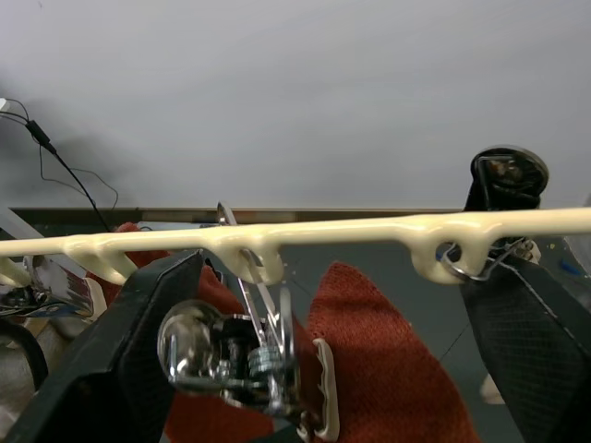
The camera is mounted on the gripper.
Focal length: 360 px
In this picture, how far from the camera is the metal clip at (263, 355), in centimeters? Just the number.
Answer: 6.9
farther from camera: the spot at pixel (353, 307) or the spot at pixel (330, 229)?
Answer: spot at pixel (353, 307)
What's the z-distance of the spot at pixel (442, 419) from the camera, in centimeters? Just the number.
Answer: 10.3
Need to know if the spot at pixel (18, 265) is further from the camera than the spot at pixel (318, 227).
Answer: yep
the camera and the spot at pixel (142, 239) more than 6 centimetres apart?
Answer: yep
I'm checking: the spot at pixel (465, 269) further than 20 centimetres from the camera?
Answer: nope
